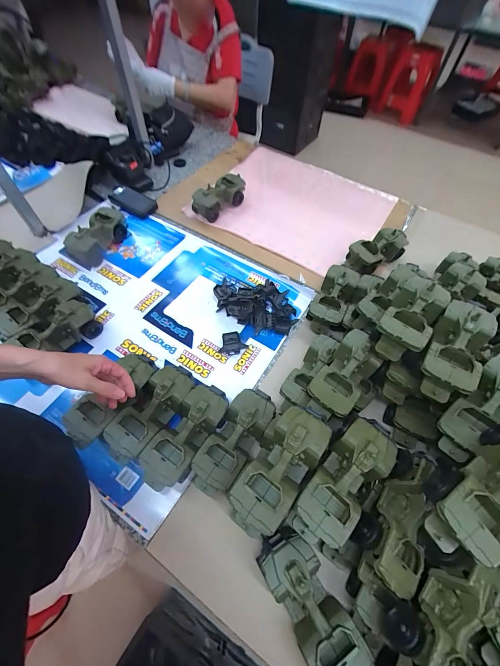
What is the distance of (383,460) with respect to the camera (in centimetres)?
42.3

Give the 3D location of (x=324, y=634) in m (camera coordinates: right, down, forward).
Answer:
(0.098, 0.395, 0.381)

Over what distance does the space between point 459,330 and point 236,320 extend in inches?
17.64

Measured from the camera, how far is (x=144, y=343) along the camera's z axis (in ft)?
2.20

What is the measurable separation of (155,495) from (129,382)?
21.7cm

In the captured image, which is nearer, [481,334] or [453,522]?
[453,522]

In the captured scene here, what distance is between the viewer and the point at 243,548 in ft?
1.57

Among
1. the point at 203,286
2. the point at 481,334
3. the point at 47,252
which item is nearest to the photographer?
the point at 481,334

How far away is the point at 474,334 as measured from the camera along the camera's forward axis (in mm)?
487

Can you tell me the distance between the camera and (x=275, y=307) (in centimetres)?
73.3

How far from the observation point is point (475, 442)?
429 mm

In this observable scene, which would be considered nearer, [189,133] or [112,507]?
[112,507]

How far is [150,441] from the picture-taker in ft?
1.63

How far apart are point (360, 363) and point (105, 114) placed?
1.39 metres

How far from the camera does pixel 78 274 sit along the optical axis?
0.76 meters

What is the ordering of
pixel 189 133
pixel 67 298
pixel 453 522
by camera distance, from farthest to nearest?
pixel 189 133
pixel 67 298
pixel 453 522

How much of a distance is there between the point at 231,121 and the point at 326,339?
1156 mm

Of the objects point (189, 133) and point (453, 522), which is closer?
point (453, 522)

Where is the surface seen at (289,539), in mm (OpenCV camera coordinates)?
(60, 310, 437)

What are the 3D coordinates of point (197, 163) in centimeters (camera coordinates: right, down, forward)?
(-18.7, -60.2, 103.3)

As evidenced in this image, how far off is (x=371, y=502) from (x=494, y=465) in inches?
7.11

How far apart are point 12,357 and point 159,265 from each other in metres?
0.48

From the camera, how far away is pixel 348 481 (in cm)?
41.6
